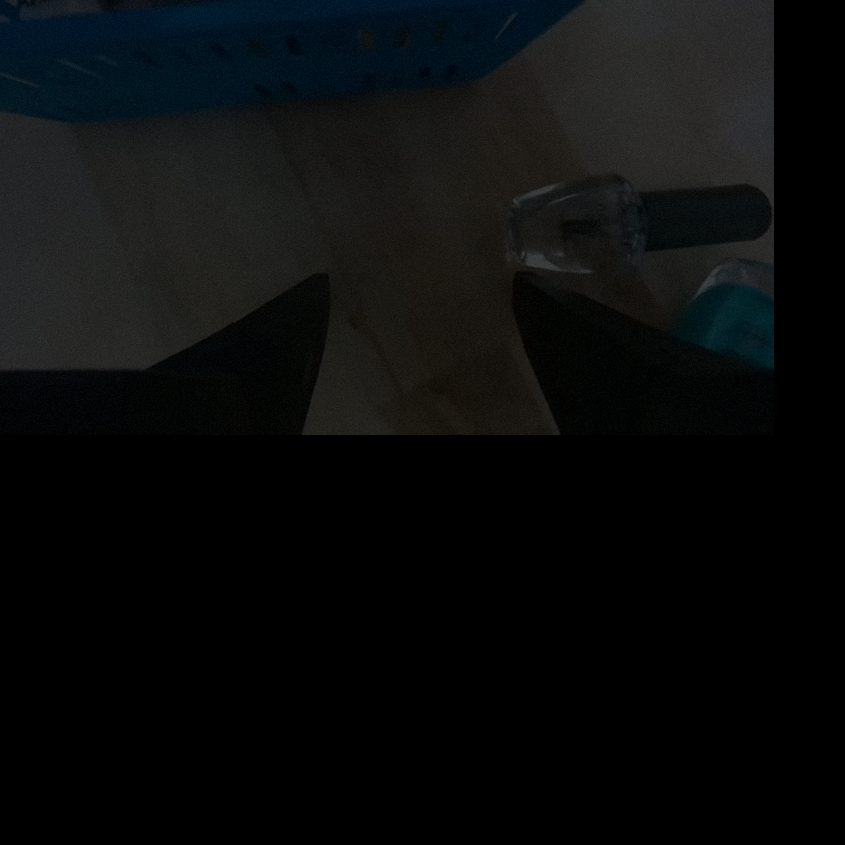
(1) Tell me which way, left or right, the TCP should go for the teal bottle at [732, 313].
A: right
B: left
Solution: A: right
